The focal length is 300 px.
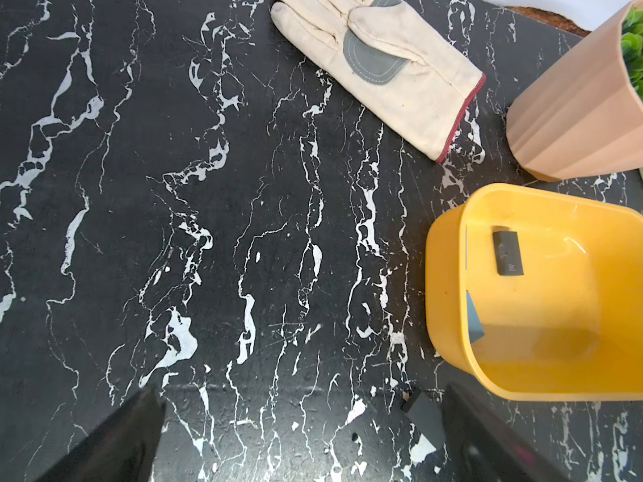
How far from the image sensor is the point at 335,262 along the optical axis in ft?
0.92

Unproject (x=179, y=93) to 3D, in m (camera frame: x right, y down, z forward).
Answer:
(-0.128, -0.124, 0.258)

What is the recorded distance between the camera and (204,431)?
231mm

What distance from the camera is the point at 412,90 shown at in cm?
32.4

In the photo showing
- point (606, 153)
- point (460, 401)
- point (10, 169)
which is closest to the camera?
point (460, 401)

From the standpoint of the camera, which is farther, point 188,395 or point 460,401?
point 188,395

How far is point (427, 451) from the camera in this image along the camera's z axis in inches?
11.15

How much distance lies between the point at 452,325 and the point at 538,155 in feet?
0.70

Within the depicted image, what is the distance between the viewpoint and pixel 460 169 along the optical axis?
1.114 feet

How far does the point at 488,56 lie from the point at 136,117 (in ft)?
1.34

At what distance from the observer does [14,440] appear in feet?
0.64

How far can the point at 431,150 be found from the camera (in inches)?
12.61

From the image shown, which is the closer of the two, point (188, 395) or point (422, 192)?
point (188, 395)

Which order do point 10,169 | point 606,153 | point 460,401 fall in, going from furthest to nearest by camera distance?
point 606,153
point 10,169
point 460,401

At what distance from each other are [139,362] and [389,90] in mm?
330

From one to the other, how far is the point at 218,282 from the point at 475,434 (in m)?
0.21

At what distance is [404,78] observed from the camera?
32.4 cm

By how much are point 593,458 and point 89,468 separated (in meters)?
0.47

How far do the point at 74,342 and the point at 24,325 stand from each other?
0.04m

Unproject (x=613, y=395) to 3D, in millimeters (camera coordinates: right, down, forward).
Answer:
(242, 120, 268)

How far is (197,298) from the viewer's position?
0.24 meters

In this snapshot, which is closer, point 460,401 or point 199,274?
point 460,401

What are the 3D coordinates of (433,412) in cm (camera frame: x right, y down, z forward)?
(9.9, 14.4, 28.0)
